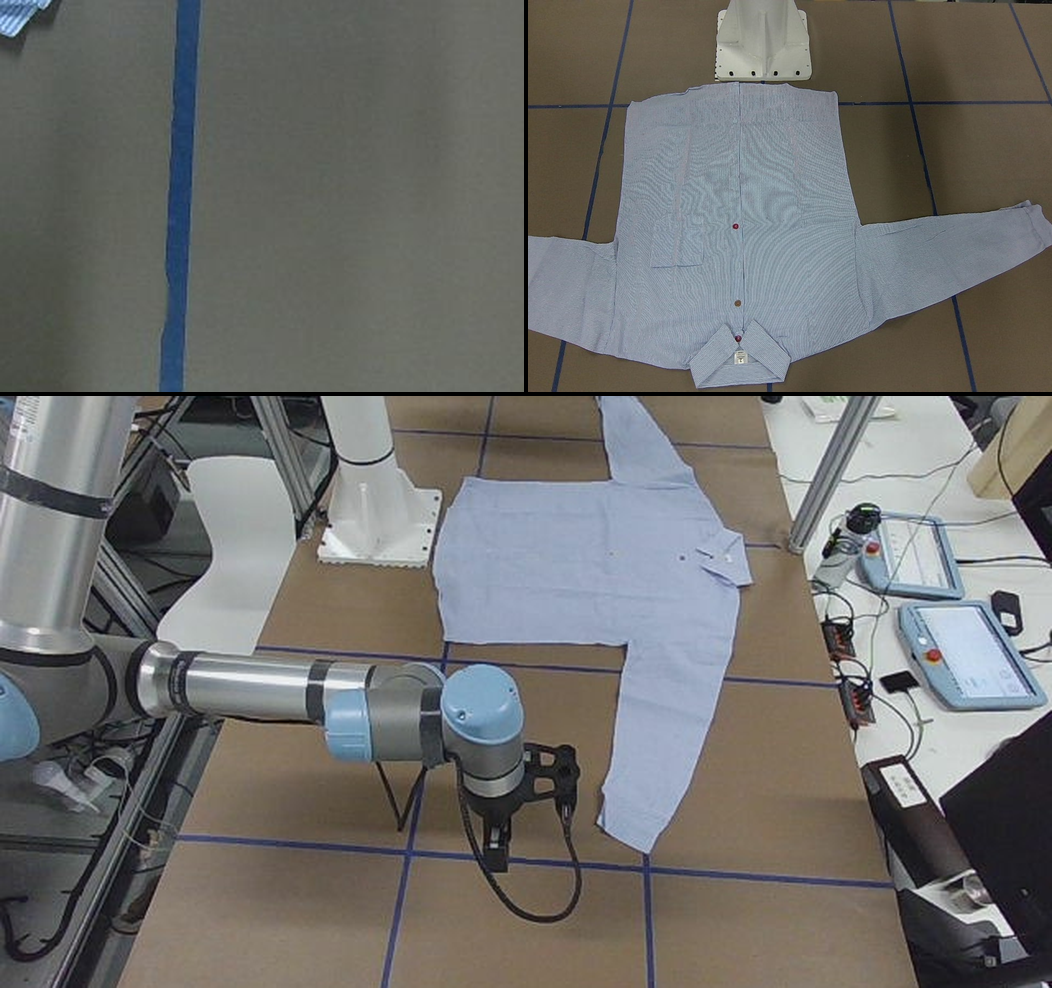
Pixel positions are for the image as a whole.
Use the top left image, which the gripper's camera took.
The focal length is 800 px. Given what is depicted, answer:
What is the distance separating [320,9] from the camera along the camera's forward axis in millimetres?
351

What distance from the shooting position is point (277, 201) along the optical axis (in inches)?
13.69

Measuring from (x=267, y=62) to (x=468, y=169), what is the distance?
0.100 m

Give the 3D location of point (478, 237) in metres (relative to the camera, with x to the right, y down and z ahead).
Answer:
(0.094, 0.018, 0.355)

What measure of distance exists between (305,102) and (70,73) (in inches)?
4.04

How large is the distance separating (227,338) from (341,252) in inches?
2.44

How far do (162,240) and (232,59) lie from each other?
0.085 m

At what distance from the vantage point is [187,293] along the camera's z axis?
0.343m

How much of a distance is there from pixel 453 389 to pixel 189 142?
0.517 feet

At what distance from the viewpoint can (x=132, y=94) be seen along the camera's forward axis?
1.125 feet

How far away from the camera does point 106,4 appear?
1.125 feet

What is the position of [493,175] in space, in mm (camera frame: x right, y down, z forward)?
(101, -9, 356)

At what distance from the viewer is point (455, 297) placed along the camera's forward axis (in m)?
0.354

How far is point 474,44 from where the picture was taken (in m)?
0.356

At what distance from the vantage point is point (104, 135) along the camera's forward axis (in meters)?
0.341

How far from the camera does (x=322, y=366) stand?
0.348 metres

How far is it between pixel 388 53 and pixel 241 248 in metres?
0.107

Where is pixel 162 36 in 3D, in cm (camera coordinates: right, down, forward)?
(-4.4, -6.9, 34.4)
